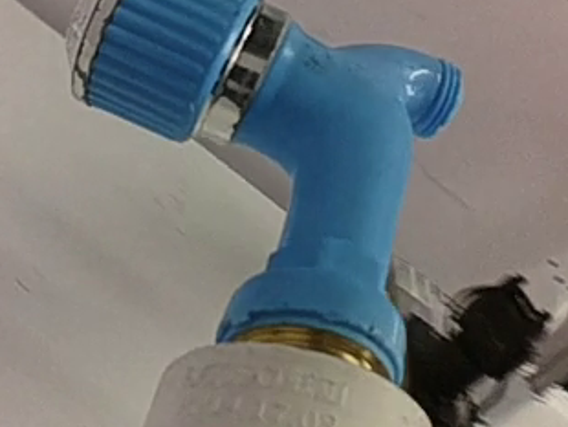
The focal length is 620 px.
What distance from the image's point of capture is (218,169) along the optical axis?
713 mm

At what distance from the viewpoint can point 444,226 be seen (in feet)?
2.581

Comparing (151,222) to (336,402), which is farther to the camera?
(151,222)

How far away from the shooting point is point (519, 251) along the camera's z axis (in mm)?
791

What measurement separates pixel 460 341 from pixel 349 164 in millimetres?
560

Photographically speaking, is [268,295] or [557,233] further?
[557,233]

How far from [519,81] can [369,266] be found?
670 millimetres

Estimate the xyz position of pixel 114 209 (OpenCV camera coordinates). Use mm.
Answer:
(-149, -3, 535)

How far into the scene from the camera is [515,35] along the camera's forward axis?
2.165 ft

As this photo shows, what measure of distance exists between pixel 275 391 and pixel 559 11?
2.288ft

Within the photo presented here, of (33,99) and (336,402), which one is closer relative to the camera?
(336,402)

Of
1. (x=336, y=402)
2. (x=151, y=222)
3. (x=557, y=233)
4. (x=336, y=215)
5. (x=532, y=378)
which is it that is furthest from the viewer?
(x=532, y=378)

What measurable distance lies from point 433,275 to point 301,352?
2.571 ft

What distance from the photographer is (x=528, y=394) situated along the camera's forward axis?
846 millimetres

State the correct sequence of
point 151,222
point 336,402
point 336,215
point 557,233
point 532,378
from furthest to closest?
1. point 532,378
2. point 557,233
3. point 151,222
4. point 336,215
5. point 336,402

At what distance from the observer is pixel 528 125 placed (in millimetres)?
709

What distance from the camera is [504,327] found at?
589 millimetres

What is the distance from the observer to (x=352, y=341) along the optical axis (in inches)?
3.15

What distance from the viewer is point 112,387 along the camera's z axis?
1.316 ft

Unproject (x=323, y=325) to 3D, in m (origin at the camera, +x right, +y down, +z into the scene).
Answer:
(0.005, 0.014, 0.080)

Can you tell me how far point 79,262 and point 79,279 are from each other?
0.016 metres

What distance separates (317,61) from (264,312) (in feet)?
0.169

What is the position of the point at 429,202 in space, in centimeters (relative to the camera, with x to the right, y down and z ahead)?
(18.4, -1.3, 77.4)
